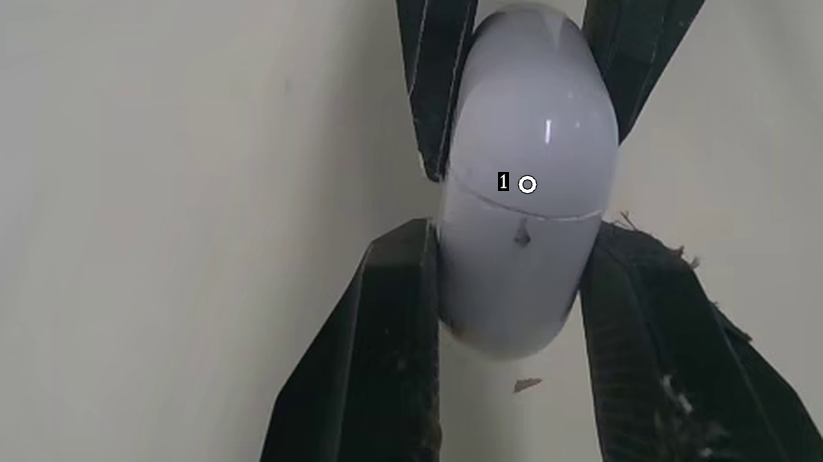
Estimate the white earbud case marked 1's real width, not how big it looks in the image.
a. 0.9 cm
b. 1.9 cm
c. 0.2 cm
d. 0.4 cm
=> b
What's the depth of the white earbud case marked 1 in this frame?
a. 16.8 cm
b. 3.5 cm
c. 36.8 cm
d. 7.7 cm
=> d
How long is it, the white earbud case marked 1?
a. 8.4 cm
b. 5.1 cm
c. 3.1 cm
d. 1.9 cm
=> b
